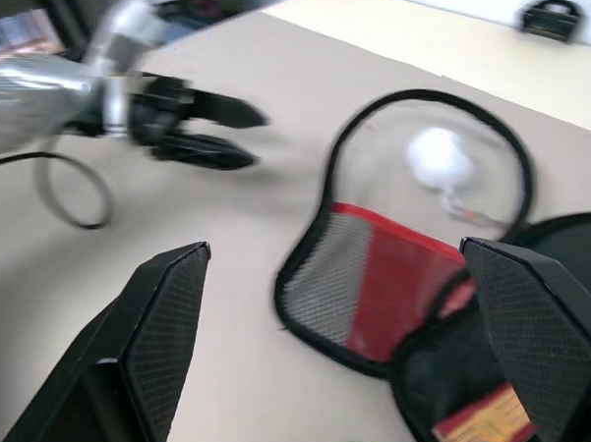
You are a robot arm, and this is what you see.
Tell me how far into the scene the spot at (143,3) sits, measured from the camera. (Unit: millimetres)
310
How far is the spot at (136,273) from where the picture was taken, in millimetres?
78
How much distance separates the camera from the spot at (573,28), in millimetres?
587
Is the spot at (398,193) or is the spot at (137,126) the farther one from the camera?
spot at (398,193)
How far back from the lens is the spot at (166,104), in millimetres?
328
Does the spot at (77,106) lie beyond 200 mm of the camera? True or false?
True.
